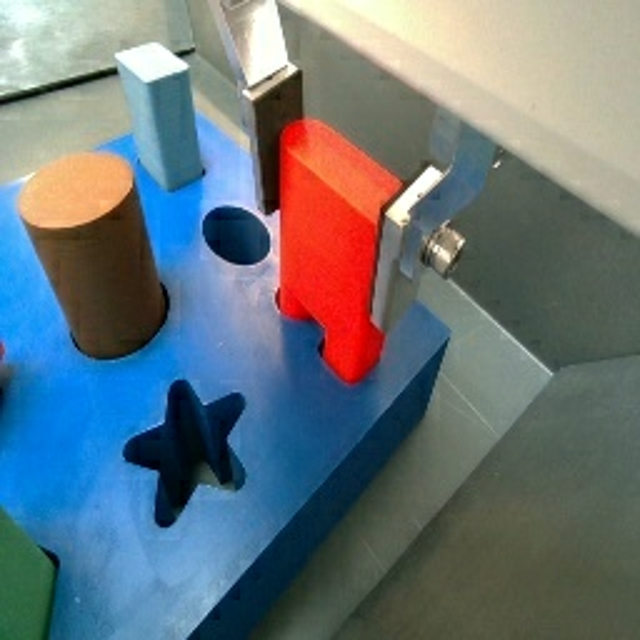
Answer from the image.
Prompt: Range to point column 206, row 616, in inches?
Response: 4.6 in

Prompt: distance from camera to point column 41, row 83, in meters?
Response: 0.415 m

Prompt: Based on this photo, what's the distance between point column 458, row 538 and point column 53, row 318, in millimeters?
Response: 189 mm

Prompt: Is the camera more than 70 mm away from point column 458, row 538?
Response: yes

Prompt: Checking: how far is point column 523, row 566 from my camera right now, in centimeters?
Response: 13.1 cm

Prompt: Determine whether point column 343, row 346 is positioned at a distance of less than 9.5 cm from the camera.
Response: no

